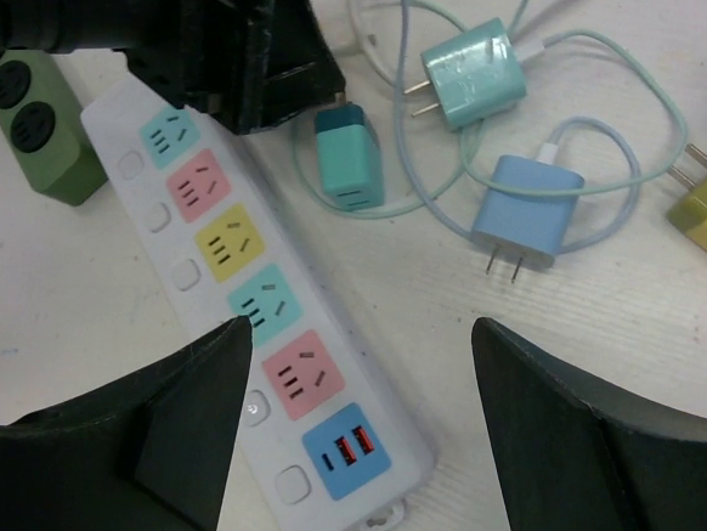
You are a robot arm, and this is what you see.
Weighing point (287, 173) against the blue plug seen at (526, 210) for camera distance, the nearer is the blue plug seen at (526, 210).
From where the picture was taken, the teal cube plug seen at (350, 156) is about 23.9 cm away.
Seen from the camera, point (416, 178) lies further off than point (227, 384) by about 14.1 cm.
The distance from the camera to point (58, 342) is 32.2 cm.
